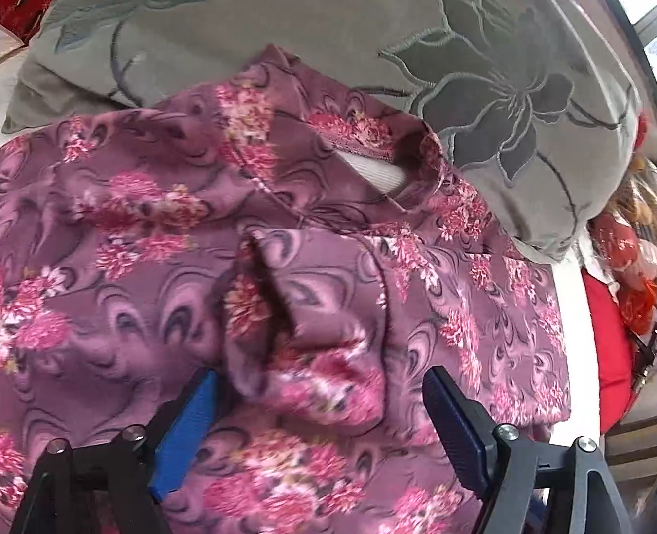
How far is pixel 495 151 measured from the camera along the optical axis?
216mm

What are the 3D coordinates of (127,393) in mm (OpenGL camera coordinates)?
(-79, -47, -92)

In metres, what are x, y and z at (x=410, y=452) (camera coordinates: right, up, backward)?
(0.042, -0.093, -0.129)

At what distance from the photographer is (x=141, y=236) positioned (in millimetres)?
119

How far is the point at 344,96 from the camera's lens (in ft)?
0.56

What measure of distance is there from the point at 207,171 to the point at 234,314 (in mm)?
75

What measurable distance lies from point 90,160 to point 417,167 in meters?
0.19

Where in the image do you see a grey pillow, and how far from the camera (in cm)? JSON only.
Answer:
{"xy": [485, 64], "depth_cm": 16.5}

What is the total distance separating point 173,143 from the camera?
12.8 centimetres

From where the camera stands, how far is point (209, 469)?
0.09 metres

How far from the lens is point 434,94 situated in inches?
7.15

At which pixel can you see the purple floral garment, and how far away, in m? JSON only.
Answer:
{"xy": [115, 242], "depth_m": 0.112}

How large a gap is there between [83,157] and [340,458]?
189mm

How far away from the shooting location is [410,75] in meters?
0.17

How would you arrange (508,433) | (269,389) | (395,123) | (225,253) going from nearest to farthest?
(508,433) < (269,389) < (225,253) < (395,123)

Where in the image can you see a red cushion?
[608,341]

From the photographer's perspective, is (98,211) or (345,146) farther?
(345,146)

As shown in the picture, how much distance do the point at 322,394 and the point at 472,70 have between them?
228 mm

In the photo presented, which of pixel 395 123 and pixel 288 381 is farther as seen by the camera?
pixel 395 123

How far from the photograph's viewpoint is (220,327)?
0.12 metres
